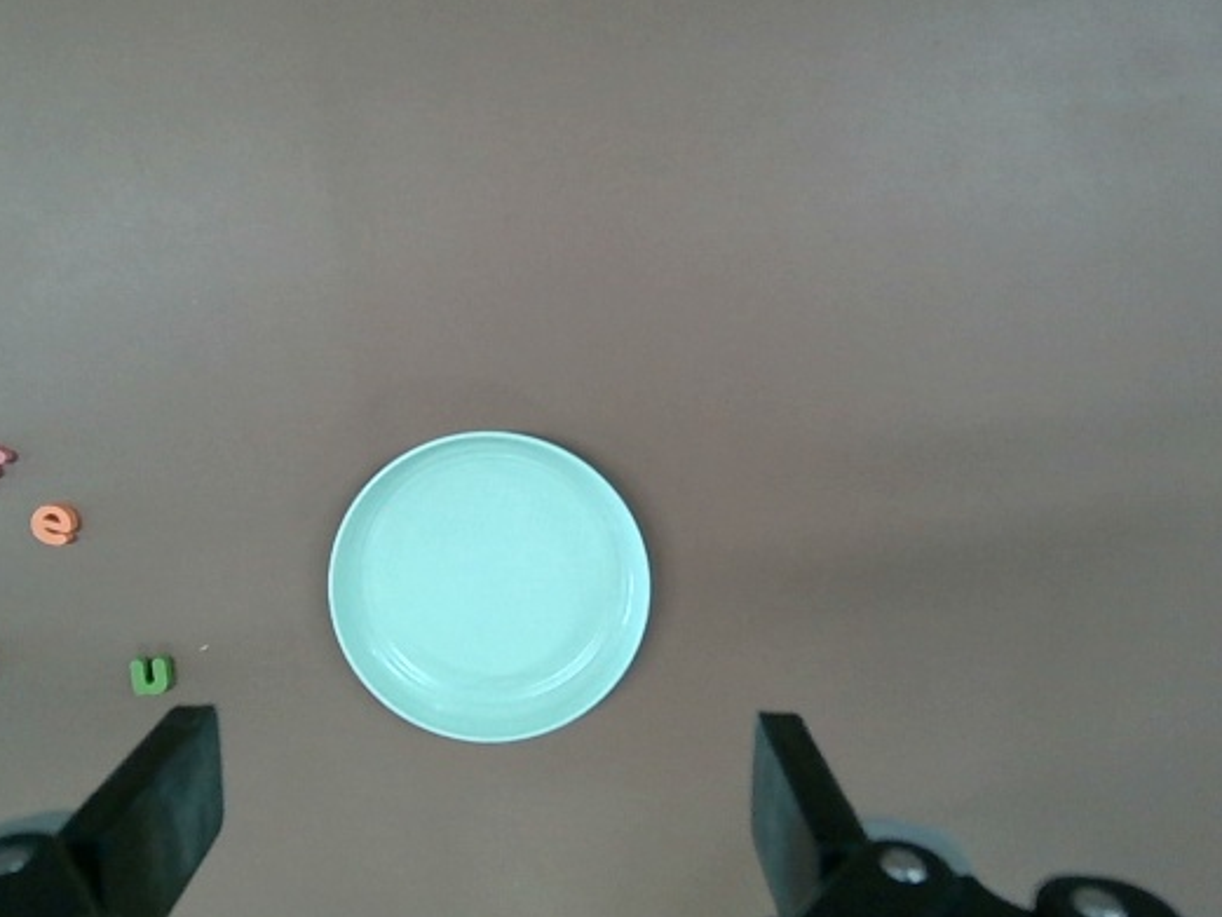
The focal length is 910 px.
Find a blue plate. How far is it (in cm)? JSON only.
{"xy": [489, 561], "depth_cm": 57.5}
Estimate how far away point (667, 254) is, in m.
0.556
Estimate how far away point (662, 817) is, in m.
0.601
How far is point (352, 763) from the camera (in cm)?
59.7
